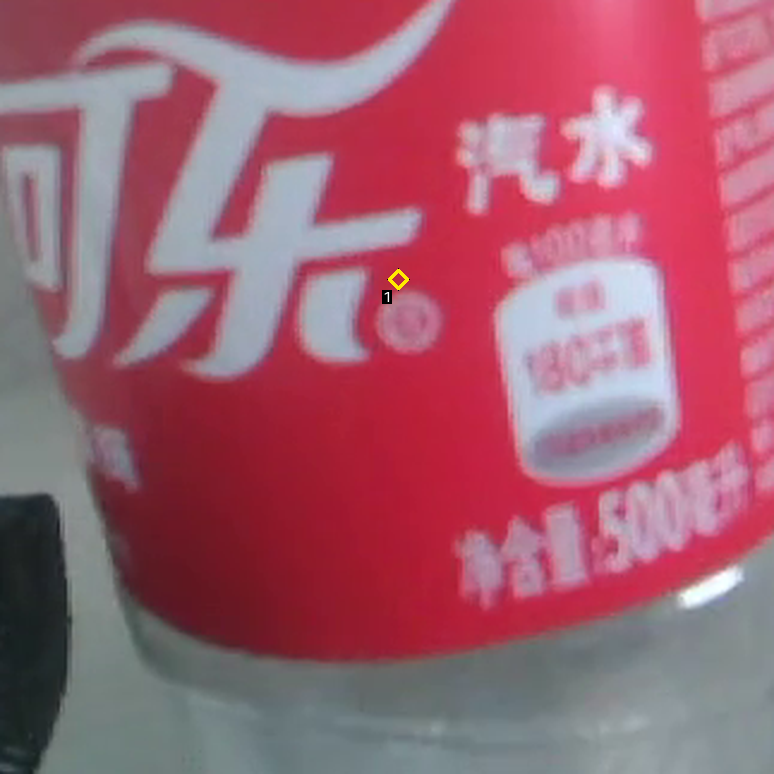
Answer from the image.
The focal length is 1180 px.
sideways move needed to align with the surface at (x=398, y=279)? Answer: 6 mm to the left
